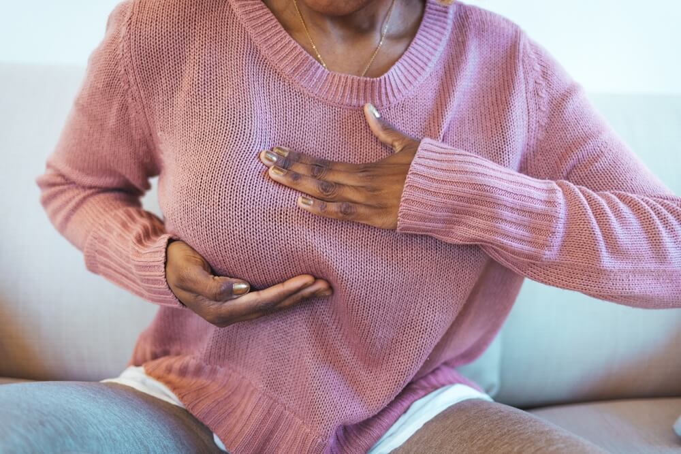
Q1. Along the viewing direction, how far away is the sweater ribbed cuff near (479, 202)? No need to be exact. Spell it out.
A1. Ninety-two centimetres

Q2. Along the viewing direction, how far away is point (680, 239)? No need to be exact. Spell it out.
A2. Ninety-six centimetres

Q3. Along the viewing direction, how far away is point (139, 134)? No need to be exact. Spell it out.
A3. One hundred centimetres

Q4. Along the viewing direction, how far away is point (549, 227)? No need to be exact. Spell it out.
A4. Ninety-three centimetres

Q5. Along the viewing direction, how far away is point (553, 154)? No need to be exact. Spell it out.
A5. One hundred one centimetres

